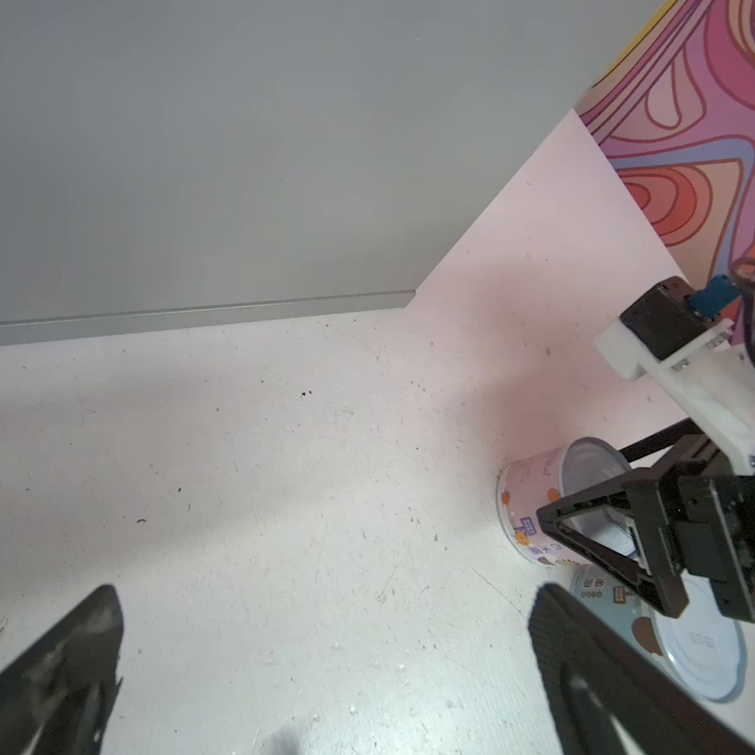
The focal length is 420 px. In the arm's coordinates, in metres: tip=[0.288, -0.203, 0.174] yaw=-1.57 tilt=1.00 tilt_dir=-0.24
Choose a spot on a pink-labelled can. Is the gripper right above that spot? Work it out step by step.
Pink-labelled can: at (585, 462)
Where the gripper would land: (218, 614)
Gap right in the image ~ 0.225 m
Gap up in the image ~ 0.081 m
Image right, in the arm's axes = (cos(yaw), sin(yaw)) = (cos(-1.57), sin(-1.57)) = (0.001, -1.000)
Image up, in the arm's axes = (-sin(yaw), cos(yaw)) = (1.000, 0.001)
Move = gap right * image right + gap up * image up = 0.225 * (0.001, -1.000) + 0.081 * (1.000, 0.001) = (0.081, -0.225) m
Target = tip + move = (0.288, -0.203) + (0.081, -0.225) = (0.369, -0.428) m
Distance to move = sqrt(0.081**2 + (-0.225)**2) = 0.239 m
Lined up (within 0.02 m)? 0.239 >= 0.02, so no
